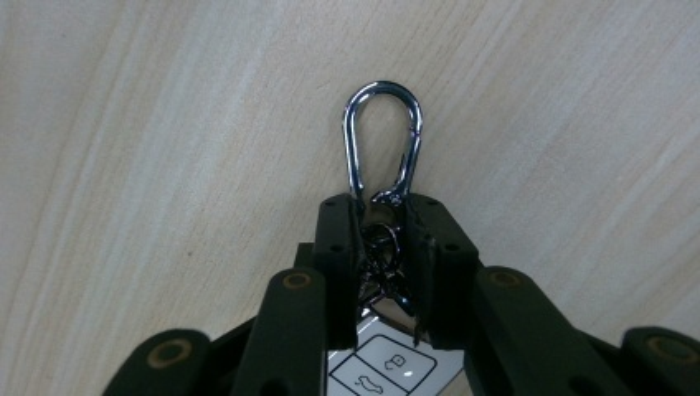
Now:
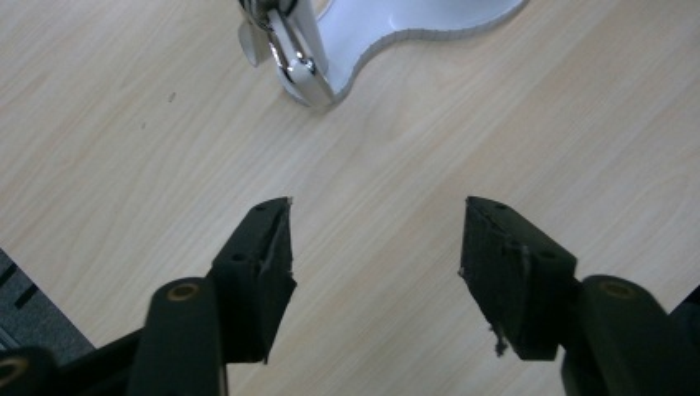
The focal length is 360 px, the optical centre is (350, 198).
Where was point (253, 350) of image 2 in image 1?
on the gripper
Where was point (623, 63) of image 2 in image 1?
out of view
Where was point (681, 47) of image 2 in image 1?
out of view
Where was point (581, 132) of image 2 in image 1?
out of view
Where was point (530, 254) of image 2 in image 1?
on the gripper
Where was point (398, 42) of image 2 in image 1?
out of view
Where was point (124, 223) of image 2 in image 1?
out of view
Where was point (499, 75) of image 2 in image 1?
out of view
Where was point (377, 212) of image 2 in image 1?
[140, 157]
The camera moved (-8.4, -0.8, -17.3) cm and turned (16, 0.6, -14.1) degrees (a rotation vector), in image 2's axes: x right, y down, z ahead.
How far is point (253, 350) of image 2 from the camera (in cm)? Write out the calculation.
Match in image 1: it moves with the camera, so can't triangulate
Estimated depth ≈ 7.3 cm
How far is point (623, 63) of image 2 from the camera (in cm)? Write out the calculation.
Match in image 1: out of view, so can't triangulate
Estimated depth ≈ 27.4 cm
